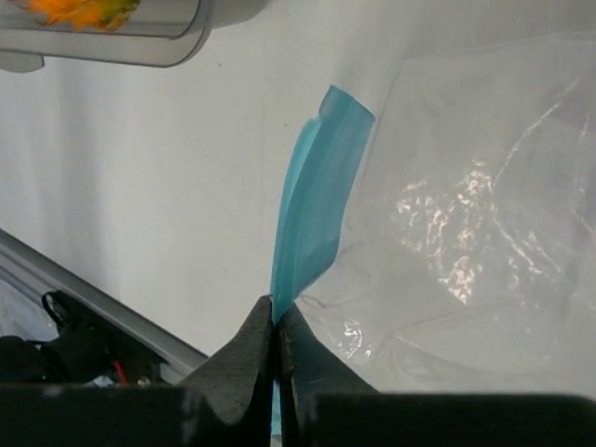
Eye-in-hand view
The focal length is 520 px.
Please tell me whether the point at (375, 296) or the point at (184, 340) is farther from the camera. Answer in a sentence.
Comparing the point at (375, 296) with the point at (184, 340), the object at greater depth is the point at (184, 340).
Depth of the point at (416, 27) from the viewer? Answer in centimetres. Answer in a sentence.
Relative to the camera, the point at (416, 27) sits at a depth of 29.0cm.
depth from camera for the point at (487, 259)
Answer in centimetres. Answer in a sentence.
Relative to the camera, the point at (487, 259) sits at a depth of 29.6cm.
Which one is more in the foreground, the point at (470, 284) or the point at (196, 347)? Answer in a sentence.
Of the two, the point at (470, 284) and the point at (196, 347), the one nearest the camera is the point at (470, 284).
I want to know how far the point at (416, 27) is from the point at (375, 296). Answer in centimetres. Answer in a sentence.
The real-world distance between the point at (416, 27) and the point at (375, 296) is approximately 16.6cm.
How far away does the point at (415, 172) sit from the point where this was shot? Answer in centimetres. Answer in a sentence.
The z-distance from the camera to the point at (415, 172) is 31.2cm.
